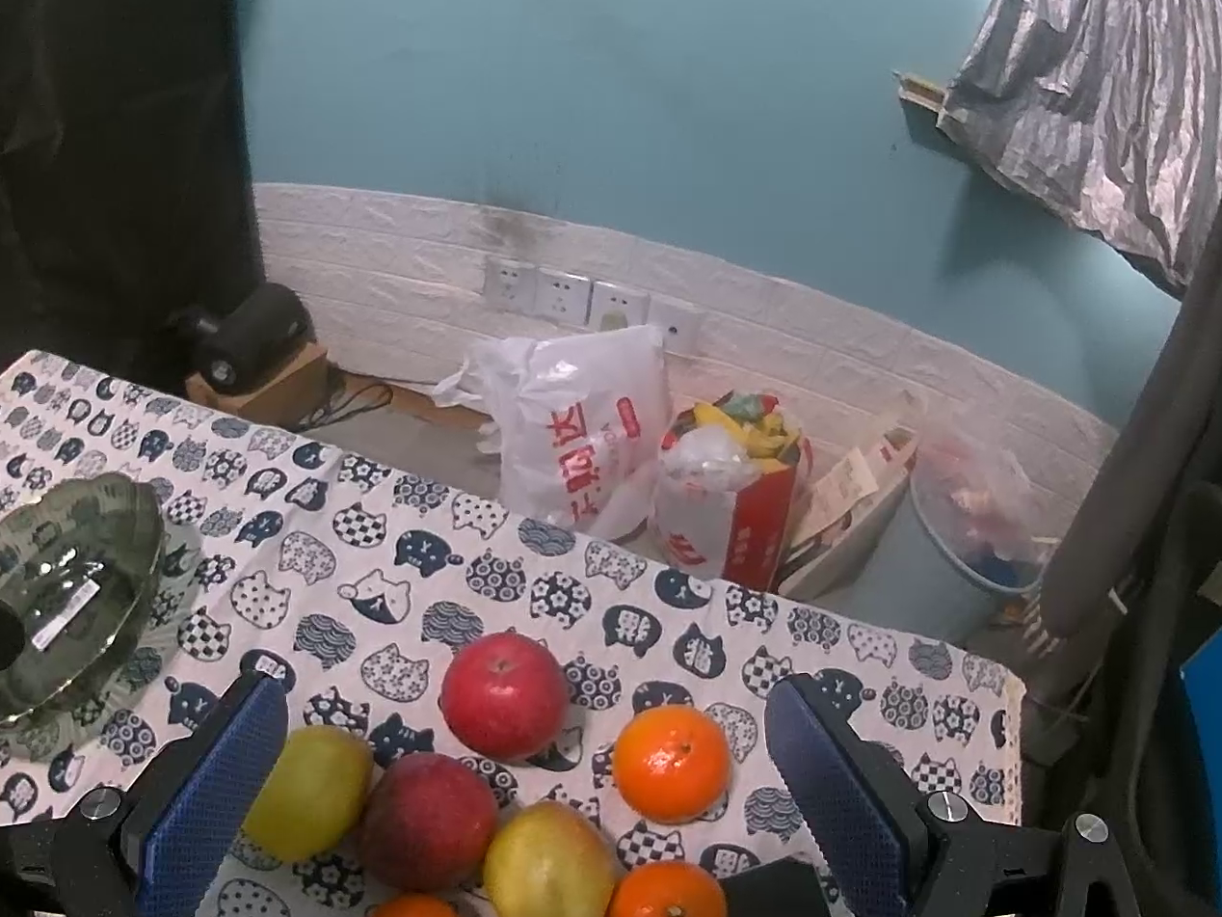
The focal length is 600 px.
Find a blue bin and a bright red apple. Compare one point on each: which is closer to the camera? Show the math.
Blue bin: pixel (959, 568), depth ≈ 56.1 cm
Bright red apple: pixel (503, 695), depth ≈ 29.8 cm
Depths: 29.8 < 56.1
Closer: bright red apple
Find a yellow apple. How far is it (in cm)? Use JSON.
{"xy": [308, 795], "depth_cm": 24.9}
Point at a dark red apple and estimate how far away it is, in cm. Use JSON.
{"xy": [429, 821], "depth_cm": 24.6}
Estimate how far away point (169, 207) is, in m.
0.756
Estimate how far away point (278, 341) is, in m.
0.991
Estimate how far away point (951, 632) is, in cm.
61.2
